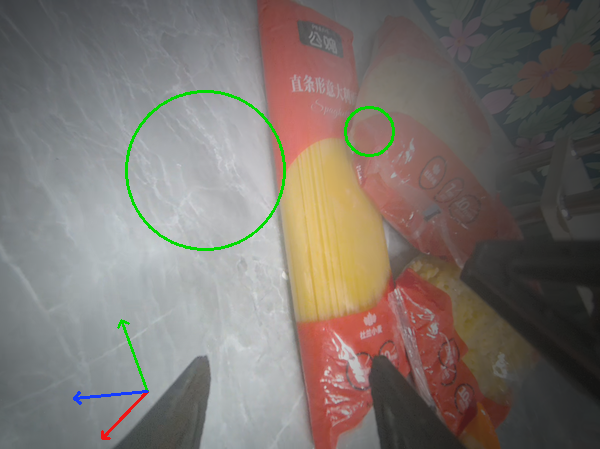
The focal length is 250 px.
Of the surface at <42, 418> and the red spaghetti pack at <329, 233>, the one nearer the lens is the surface at <42, 418>.
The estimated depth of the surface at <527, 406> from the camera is 12.4 inches.
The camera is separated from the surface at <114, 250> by 4.8 inches.
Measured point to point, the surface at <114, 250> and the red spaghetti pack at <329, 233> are 4.7 inches apart.
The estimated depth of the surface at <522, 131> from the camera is 18.5 inches.
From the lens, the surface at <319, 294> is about 6.2 inches away.
